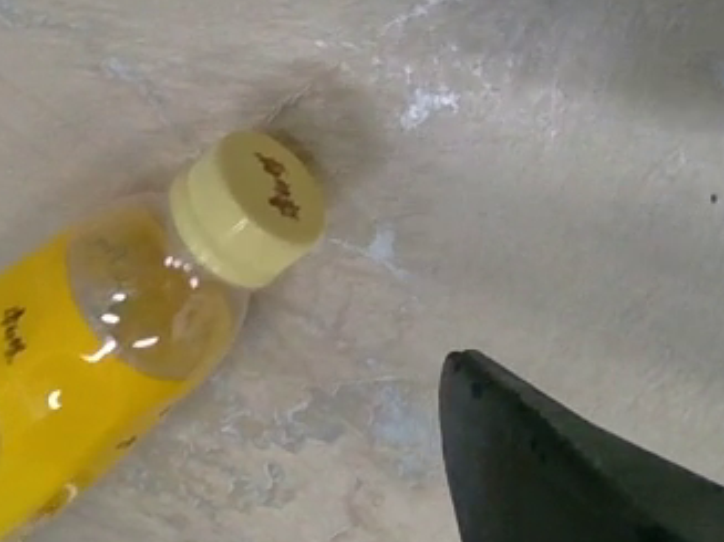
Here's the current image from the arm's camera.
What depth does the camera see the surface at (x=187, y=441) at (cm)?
28.7 centimetres

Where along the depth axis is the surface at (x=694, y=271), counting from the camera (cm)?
19.7 centimetres

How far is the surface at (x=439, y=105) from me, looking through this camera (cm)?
19.7 centimetres

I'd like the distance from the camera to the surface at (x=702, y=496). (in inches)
3.7 inches

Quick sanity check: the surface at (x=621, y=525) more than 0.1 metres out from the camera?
no

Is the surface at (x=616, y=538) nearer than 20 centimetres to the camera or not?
yes

